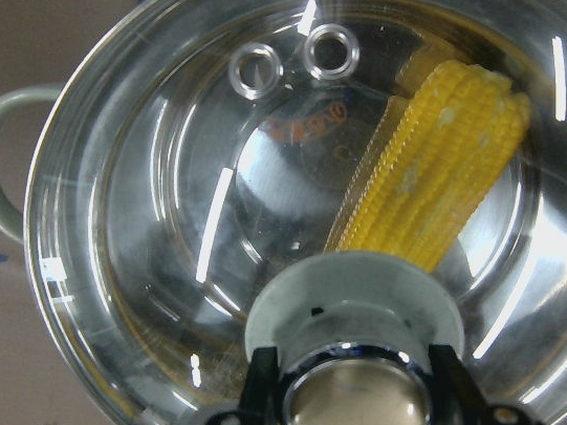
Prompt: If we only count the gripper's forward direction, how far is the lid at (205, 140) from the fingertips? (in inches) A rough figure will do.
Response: Roughly 4in.

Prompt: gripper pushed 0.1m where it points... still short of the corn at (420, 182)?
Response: No

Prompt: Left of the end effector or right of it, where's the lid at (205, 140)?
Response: From what I can see, left.

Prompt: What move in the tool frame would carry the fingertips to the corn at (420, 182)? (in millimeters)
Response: Shift 35mm right, 58mm up and 66mm forward.

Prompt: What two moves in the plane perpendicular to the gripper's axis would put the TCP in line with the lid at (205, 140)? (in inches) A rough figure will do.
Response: It's 3in left and 3in up in the gripper's frame.

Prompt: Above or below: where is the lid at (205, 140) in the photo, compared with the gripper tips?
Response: In the photo, the lid at (205, 140) is above the gripper tips.

